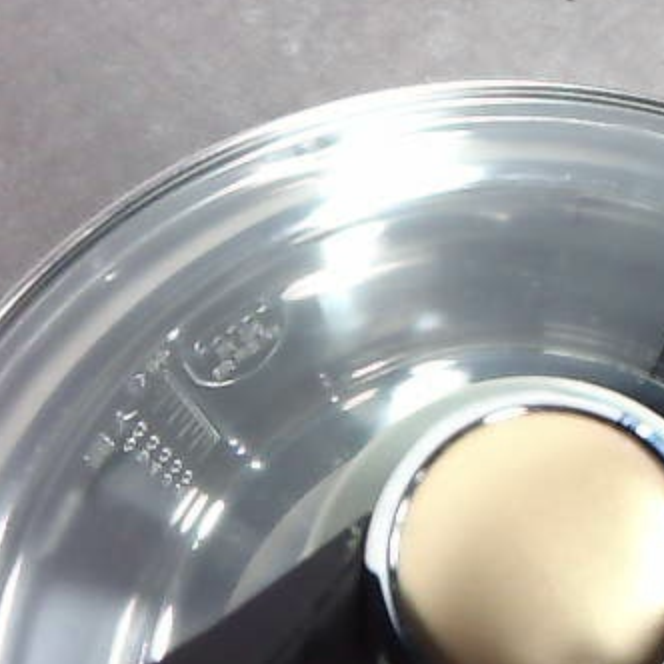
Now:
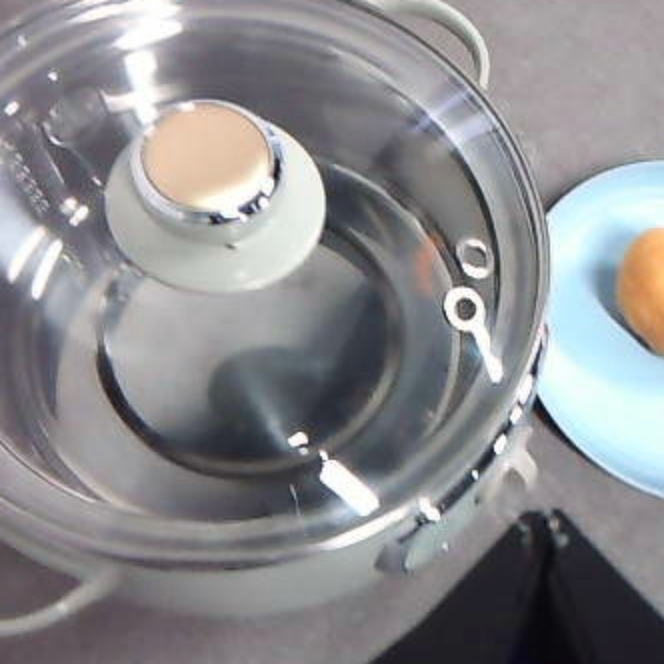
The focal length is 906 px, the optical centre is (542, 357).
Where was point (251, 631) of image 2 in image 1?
out of view
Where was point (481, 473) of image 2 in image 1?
out of view
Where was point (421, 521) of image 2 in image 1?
out of view
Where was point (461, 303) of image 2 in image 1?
out of view
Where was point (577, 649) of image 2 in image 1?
on the gripper
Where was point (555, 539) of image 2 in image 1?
on the gripper
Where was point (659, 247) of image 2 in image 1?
out of view
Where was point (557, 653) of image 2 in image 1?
on the gripper
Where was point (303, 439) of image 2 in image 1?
out of view
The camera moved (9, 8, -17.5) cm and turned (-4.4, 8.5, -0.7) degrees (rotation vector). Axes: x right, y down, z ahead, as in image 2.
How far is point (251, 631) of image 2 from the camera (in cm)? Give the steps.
In image 1: out of view, so can't triangulate
Depth by eye ~ 42.4 cm
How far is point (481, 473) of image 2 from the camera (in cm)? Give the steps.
In image 1: out of view, so can't triangulate
Depth by eye ~ 35.0 cm
